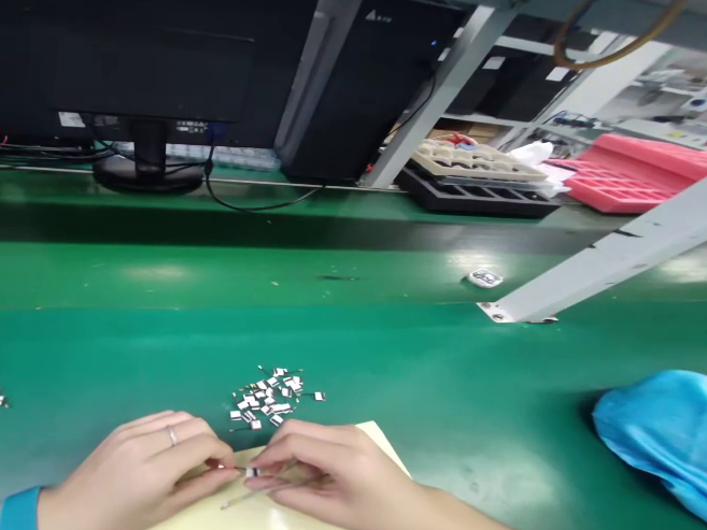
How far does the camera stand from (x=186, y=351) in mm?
286

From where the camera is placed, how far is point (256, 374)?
0.969ft

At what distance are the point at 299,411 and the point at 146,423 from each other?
13.9 cm

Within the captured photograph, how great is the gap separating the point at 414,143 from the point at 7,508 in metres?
0.804

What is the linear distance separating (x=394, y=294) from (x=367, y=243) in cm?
19.9

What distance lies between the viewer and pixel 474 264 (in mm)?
634

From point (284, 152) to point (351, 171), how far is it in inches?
5.76

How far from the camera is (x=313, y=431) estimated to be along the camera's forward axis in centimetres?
21.8

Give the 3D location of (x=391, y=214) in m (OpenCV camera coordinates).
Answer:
(0.063, -0.132, 0.733)

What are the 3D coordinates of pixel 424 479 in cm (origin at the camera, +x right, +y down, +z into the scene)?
(5.1, 22.3, 29.4)

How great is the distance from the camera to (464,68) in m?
0.611

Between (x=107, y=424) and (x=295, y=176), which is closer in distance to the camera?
(x=107, y=424)

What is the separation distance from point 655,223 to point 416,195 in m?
0.395

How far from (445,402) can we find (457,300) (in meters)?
0.201

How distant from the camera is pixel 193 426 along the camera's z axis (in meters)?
0.188

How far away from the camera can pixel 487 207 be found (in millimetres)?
802

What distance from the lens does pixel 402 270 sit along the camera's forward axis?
21.56 inches

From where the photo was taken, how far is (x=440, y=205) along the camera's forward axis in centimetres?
75.9

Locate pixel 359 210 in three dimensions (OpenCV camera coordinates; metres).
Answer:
(0.005, -0.140, 0.704)
